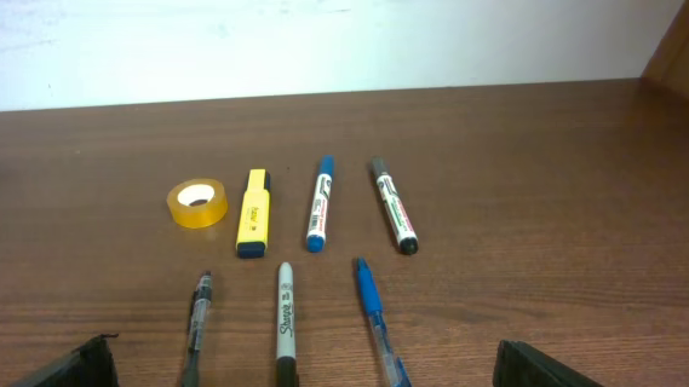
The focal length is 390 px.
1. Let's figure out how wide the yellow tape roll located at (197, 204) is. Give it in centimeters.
5.2 cm
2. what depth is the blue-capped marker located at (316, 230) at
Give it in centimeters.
33.6 cm
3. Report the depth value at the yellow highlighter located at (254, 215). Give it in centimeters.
35.5 cm
